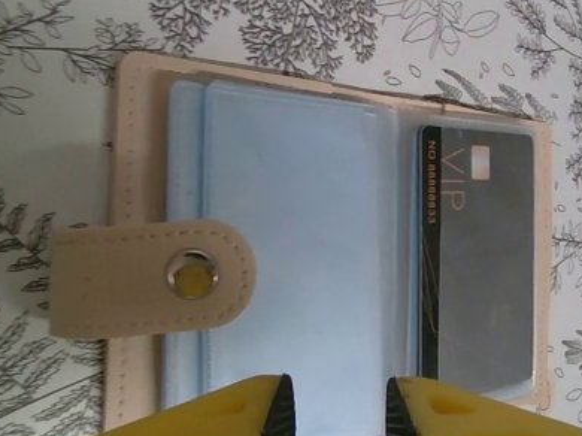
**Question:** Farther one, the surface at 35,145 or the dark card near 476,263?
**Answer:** dark card near 476,263

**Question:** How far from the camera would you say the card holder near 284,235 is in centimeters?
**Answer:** 14.8

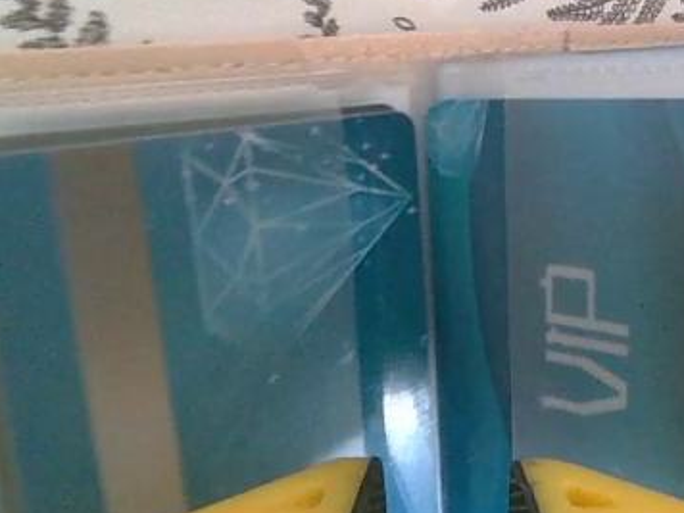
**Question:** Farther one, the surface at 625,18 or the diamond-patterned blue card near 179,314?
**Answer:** surface at 625,18

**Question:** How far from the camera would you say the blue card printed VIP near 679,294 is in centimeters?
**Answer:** 8.2

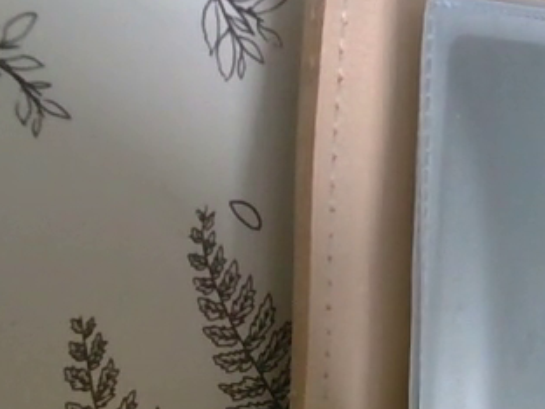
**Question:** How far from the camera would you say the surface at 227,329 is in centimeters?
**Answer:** 8.3

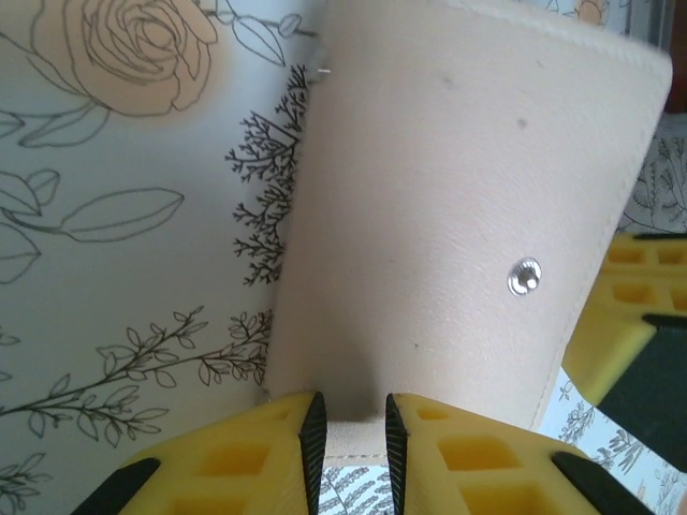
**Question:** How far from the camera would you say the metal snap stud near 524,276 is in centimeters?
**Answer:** 9.5

